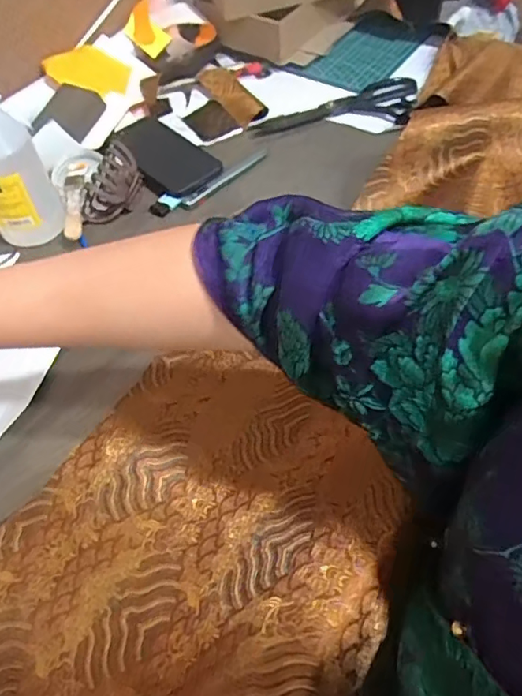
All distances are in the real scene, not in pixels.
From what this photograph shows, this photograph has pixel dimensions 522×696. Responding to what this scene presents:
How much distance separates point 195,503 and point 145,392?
12.1 centimetres

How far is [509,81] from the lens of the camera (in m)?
0.713

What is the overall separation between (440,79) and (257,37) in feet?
0.902

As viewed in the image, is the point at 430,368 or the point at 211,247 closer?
the point at 430,368

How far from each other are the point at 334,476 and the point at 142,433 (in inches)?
7.13

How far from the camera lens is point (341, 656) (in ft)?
1.037

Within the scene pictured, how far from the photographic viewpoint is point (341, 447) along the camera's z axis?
16.48 inches

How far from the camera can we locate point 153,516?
17.18 inches

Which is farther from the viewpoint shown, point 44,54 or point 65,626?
point 44,54

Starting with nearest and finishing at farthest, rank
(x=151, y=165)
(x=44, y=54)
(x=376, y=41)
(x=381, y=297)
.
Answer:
(x=381, y=297) → (x=151, y=165) → (x=44, y=54) → (x=376, y=41)

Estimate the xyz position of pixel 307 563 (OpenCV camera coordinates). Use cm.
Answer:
(3.0, 14.2, 35.1)

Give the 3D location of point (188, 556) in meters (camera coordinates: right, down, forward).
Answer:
(-0.055, 0.160, 0.408)

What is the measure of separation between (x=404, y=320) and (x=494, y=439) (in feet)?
0.233

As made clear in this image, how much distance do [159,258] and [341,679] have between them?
270 millimetres

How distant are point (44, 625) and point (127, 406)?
0.606 feet

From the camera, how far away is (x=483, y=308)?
235 millimetres

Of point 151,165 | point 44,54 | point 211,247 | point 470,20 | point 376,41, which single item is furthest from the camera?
point 470,20

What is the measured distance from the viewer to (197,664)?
0.339 meters

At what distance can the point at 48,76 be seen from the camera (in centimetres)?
74.1

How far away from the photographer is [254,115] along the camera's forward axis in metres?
0.733

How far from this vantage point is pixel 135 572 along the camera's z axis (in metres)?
0.408

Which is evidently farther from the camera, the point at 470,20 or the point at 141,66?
the point at 470,20

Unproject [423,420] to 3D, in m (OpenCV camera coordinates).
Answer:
(0.087, 0.039, 0.286)
